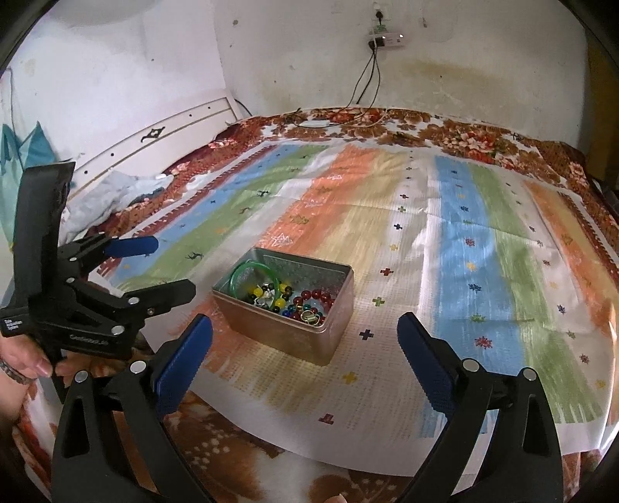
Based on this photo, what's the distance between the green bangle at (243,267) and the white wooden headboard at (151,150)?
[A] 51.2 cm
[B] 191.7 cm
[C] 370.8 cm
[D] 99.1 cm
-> [D]
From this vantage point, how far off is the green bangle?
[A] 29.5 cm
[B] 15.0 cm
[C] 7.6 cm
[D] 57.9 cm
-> [A]
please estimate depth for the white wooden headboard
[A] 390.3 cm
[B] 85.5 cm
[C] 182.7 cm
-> [B]
